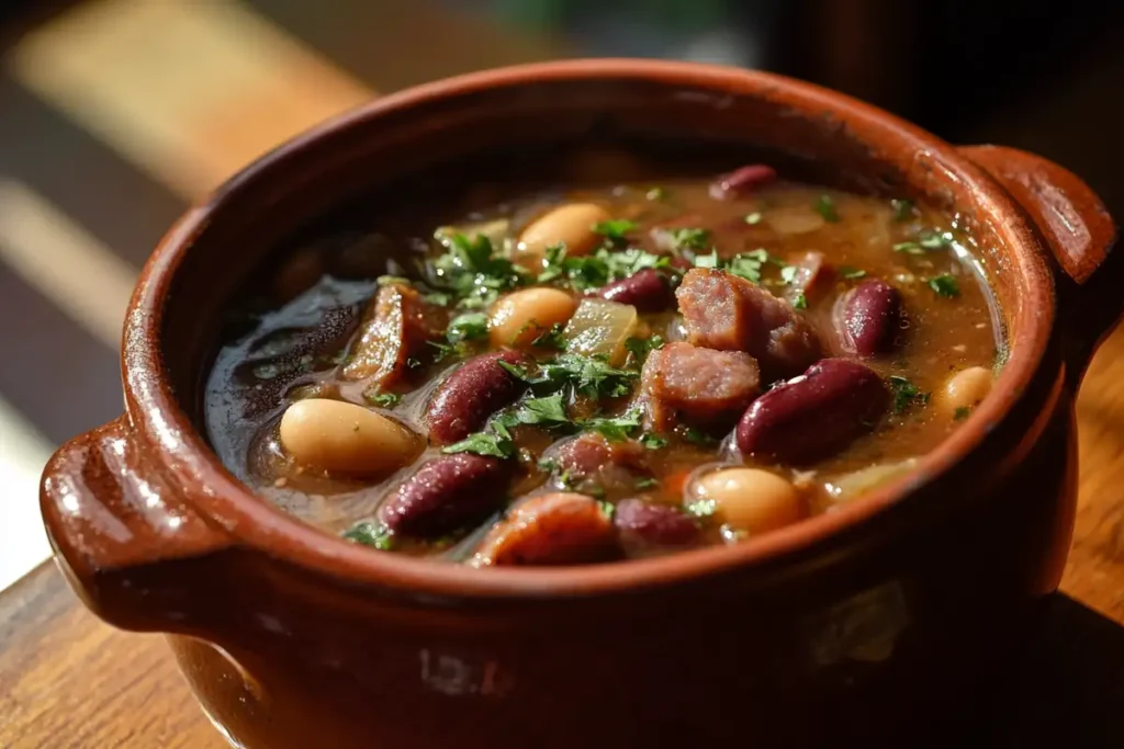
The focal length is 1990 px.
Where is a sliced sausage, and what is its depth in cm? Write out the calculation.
Position in the image: (745, 321)
Edge pixels: (679, 286), (817, 359)
Size in the image = sqrt((817 - 679)**2 + (359 - 286)**2) = 156 px
Real size ~ 2.1 cm
Distance = focal length * real size / size in the image = 1990 * 2.1 / 156 = 26.8 cm
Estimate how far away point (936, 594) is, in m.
0.227
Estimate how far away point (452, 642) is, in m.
0.220
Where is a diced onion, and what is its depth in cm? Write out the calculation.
Position in the image: (600, 329)
Edge pixels: (563, 336), (636, 322)
Size in the image = sqrt((636 - 563)**2 + (336 - 322)**2) = 74 px
Real size ~ 1.0 cm
Distance = focal length * real size / size in the image = 1990 * 1.0 / 74 = 26.9 cm
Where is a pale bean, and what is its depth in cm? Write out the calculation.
Position in the image: (345, 438)
Edge pixels: (281, 426), (419, 451)
Size in the image = sqrt((419 - 281)**2 + (451 - 426)**2) = 140 px
Real size ~ 1.8 cm
Distance = focal length * real size / size in the image = 1990 * 1.8 / 140 = 25.6 cm
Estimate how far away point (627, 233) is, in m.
0.308
